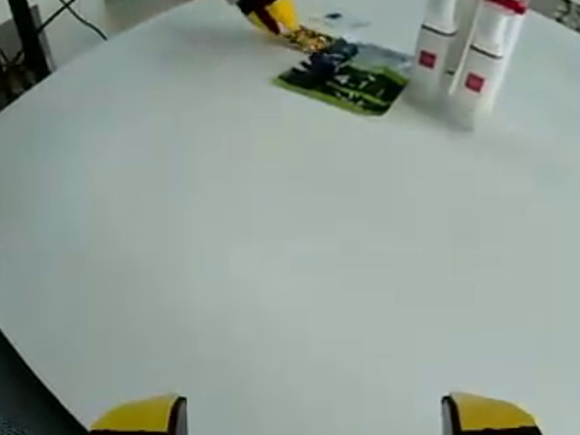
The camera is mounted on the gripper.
Query: What is the distance between the camera and the point at (241, 287)?
Result: 0.204 m
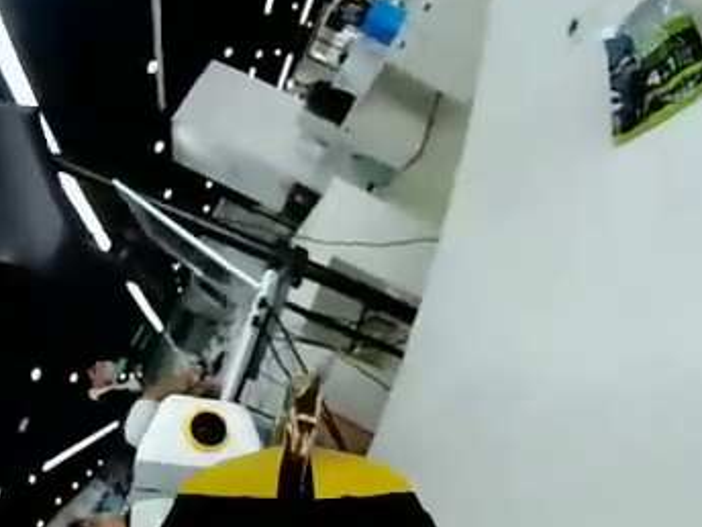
Query: What is the distance between the camera and the point at (325, 84)?
Result: 3.512 m
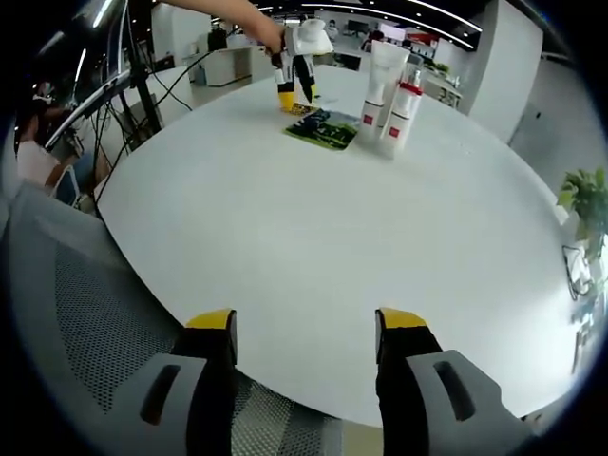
Query: What is the distance between the camera and the point at (281, 57)?
Result: 0.271 m
